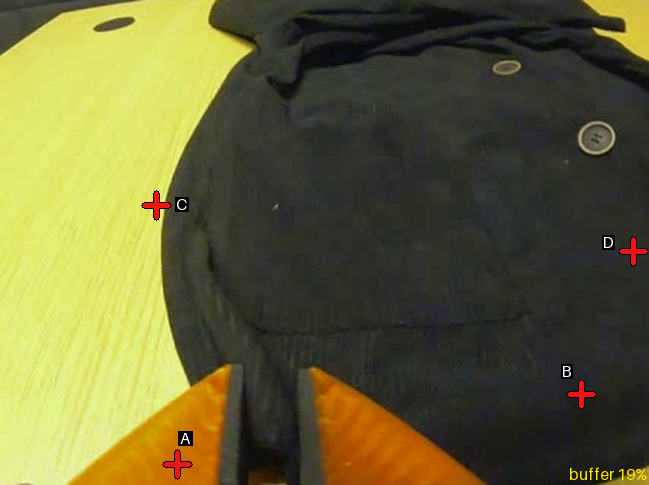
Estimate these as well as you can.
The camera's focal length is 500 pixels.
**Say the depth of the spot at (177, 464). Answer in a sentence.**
From the viewpoint of this photo, the spot at (177, 464) is 0.093 meters away.

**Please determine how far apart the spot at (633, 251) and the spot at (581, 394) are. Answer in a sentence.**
A string stretched from the spot at (633, 251) to the spot at (581, 394) would measure 0.082 meters.

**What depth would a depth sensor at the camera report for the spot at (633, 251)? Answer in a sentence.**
The spot at (633, 251) lies at roughly 0.176 meters from the camera.

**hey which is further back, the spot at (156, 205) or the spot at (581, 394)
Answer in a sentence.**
Between the spot at (581, 394) and the spot at (156, 205), the one that lies farther from the camera is the spot at (156, 205).

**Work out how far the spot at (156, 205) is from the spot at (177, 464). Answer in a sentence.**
From the spot at (156, 205) to the spot at (177, 464) it is 0.158 meters.

